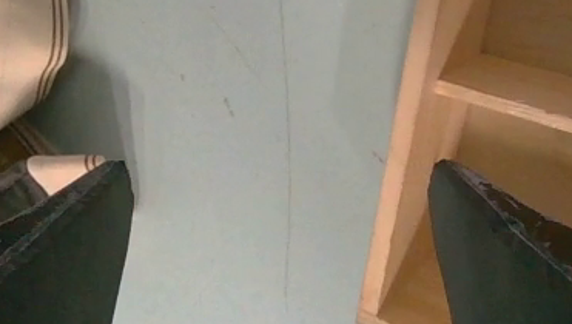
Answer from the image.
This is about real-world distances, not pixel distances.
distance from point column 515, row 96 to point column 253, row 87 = 4.8in
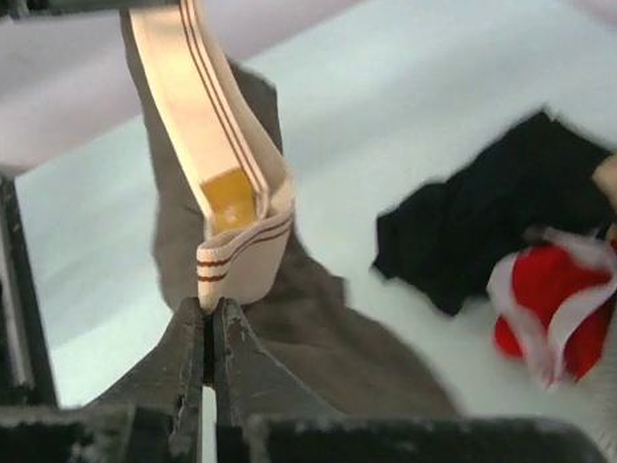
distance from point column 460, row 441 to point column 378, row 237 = 21.3in
